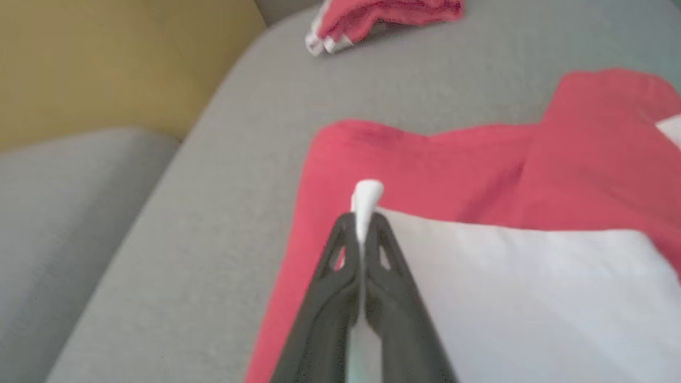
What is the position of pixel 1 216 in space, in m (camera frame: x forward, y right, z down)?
(0.461, -0.429, 0.032)

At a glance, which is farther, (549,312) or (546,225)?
(546,225)

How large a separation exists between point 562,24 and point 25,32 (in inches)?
27.44

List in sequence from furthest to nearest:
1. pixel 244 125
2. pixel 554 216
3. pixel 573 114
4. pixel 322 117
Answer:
1. pixel 244 125
2. pixel 322 117
3. pixel 573 114
4. pixel 554 216

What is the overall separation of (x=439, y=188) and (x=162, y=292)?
0.624 ft

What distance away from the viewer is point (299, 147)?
0.925ft

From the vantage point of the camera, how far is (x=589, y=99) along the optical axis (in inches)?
7.60

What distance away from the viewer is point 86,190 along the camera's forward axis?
455 mm

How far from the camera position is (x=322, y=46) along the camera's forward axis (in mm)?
362

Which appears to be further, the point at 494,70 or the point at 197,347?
the point at 494,70

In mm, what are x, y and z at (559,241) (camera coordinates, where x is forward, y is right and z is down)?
(121, 77, 18)

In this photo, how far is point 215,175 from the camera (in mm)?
308

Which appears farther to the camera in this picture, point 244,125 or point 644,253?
point 244,125

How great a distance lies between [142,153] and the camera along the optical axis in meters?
0.516

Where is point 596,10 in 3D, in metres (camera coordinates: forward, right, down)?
(0.292, 0.221, -0.157)

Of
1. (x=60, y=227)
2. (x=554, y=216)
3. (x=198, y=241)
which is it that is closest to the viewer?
(x=554, y=216)

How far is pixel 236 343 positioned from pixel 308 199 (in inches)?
3.33

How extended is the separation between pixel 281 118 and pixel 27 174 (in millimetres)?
446

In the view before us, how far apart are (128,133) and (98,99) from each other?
12.1 centimetres

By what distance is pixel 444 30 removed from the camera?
331 mm

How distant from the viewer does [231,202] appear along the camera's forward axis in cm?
27.1

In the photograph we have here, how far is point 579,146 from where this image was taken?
6.72 inches

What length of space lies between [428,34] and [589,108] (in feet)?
0.621
